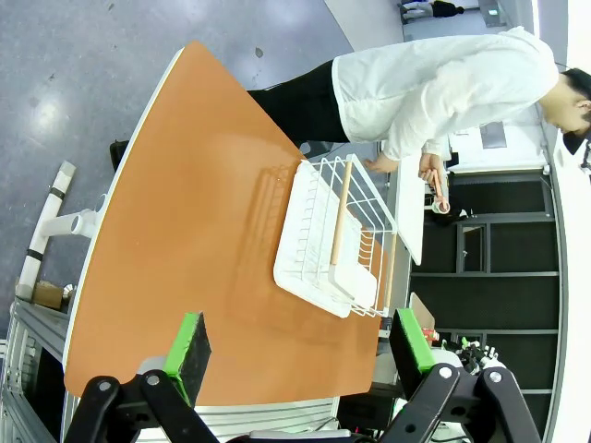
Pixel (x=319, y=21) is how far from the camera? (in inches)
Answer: Its depth is about 114.7in.
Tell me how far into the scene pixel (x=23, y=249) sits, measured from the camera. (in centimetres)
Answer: Maybe 87.4cm.
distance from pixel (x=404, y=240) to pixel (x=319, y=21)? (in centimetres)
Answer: Best guess: 253.3cm.
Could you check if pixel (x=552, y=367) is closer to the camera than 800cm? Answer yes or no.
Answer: yes
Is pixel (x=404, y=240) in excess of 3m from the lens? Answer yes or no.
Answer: no
